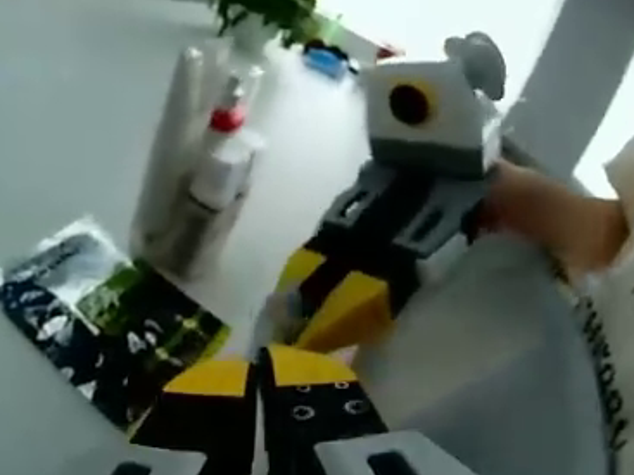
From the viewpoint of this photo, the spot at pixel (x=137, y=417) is 7.5 in away.
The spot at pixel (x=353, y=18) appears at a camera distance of 81.8 in.
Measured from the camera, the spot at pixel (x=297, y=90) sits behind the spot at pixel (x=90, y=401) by 27.2 in.
